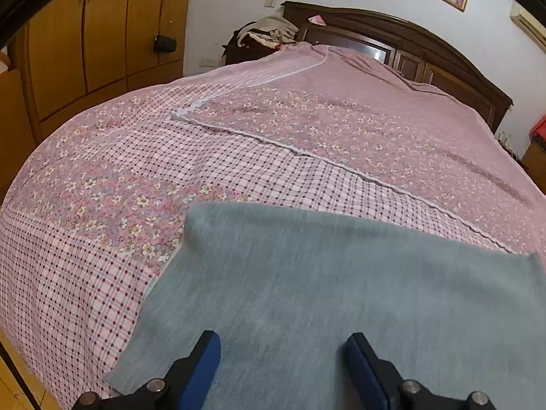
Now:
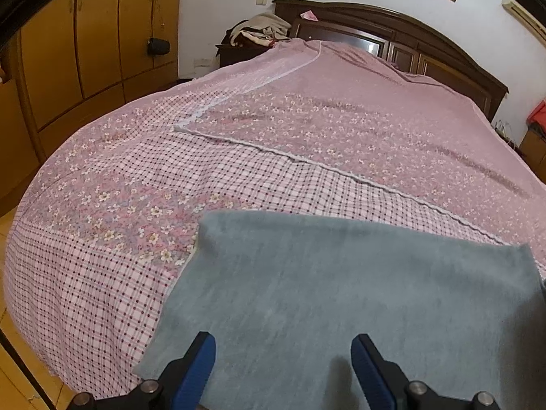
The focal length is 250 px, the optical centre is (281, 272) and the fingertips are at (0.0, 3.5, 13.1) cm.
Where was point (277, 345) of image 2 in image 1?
[268, 360]
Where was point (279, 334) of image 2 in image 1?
[271, 348]
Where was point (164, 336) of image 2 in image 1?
[141, 342]
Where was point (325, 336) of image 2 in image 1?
[326, 353]
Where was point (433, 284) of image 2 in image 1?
[446, 292]
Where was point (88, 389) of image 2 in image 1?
[63, 392]
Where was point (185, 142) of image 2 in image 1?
[181, 130]
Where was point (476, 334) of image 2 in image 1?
[490, 348]
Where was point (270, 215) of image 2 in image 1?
[267, 208]
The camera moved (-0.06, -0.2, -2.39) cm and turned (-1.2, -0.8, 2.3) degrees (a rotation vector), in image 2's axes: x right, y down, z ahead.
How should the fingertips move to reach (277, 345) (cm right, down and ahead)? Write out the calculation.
Match in image 1: (268, 360)
Lens distortion: small
Without the rotation = (268, 360) rotated by (1.2, 0.8, -2.3) degrees = (275, 354)
Disparity in y = 354 - 345 = 9 px, too small to triangulate
Depth ≈ 14.1 cm
Right of the camera = (x - centre x) · depth / focal length = (277 - 281) · 14.1 / 250 = -0.2 cm
Down from the camera = (y - centre y) · depth / focal length = (345 - 272) · 14.1 / 250 = 4.1 cm
Offset = (right, down, depth) - fingertips = (-0.2, 4.1, 14.1) - (0.0, 3.5, 13.1) = (-0.2, 0.6, 1.0) cm
If I closed now, would that point be between the fingertips? maybe
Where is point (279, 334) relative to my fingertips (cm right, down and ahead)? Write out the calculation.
Match in image 1: (271, 348)
Lens distortion: small
Without the rotation = (271, 348) rotated by (1.2, 0.8, -2.3) degrees = (277, 343)
Disparity in y = 343 - 334 = 9 px, too small to triangulate
Depth ≈ 14.5 cm
Right of the camera = (x - centre x) · depth / focal length = (279 - 281) · 14.5 / 250 = -0.1 cm
Down from the camera = (y - centre y) · depth / focal length = (334 - 272) · 14.5 / 250 = 3.6 cm
Offset = (right, down, depth) - fingertips = (-0.1, 3.6, 14.5) - (0.0, 3.5, 13.1) = (-0.1, 0.1, 1.4) cm
If I closed now, would that point be between the fingertips? maybe
